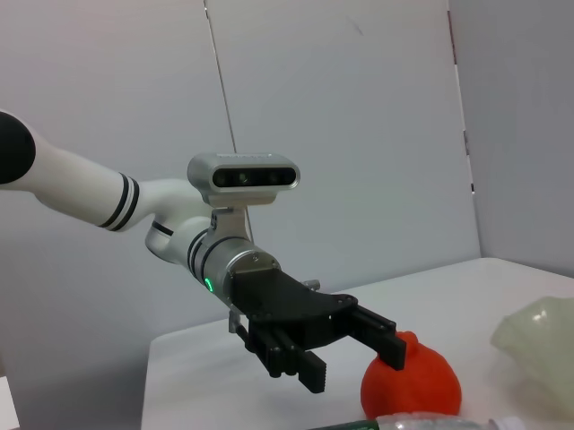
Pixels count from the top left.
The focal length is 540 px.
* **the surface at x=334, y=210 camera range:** 88.9 centimeters
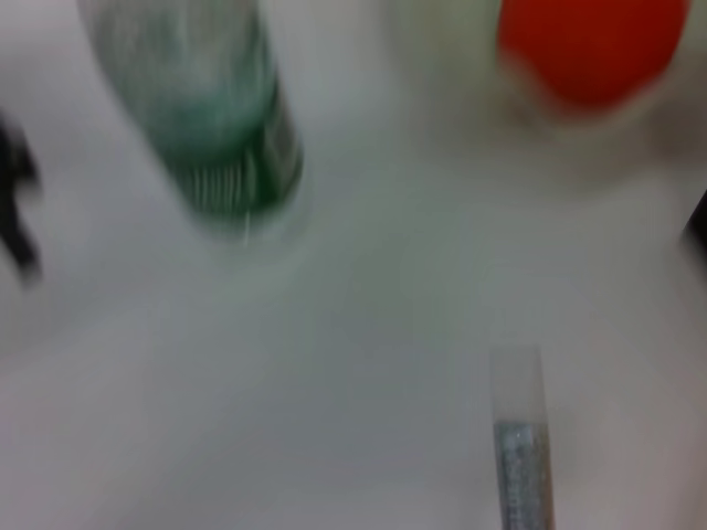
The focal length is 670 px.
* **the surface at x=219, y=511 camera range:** 27.0 centimeters
